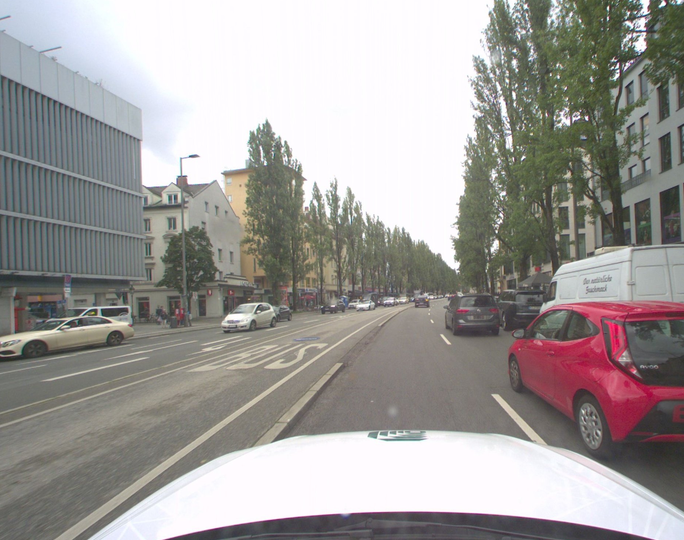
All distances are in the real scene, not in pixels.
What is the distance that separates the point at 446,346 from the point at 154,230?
49996 mm

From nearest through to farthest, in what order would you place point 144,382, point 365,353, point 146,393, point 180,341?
point 146,393 → point 144,382 → point 365,353 → point 180,341

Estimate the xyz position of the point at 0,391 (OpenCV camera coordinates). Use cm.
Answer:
(-682, 250, 818)

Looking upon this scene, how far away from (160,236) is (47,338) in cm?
3842

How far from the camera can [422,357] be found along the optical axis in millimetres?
8559

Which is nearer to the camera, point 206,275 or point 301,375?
point 301,375

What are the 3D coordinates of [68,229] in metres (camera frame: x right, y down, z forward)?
(-20.86, -2.94, 31.52)

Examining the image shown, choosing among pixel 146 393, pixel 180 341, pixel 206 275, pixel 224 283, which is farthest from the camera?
pixel 224 283

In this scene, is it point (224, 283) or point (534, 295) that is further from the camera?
point (224, 283)

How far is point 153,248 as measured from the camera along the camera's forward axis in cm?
5134

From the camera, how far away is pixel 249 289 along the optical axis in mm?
59834

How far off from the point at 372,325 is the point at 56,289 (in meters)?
27.8

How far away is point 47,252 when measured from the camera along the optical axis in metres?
30.4

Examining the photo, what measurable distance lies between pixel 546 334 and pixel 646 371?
1624 millimetres

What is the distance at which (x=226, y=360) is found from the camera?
9.24 meters

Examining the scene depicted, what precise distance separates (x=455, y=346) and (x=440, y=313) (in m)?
19.6

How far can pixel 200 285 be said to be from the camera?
45.3 m

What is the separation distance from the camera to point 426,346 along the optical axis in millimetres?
10442

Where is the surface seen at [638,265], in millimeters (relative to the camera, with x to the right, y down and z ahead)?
(6312, -113, 6748)

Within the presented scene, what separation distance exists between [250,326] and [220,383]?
1477cm

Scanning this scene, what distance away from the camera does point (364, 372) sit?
23.4 feet

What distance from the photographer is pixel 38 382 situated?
28.9 ft

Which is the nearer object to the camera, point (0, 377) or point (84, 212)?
point (0, 377)
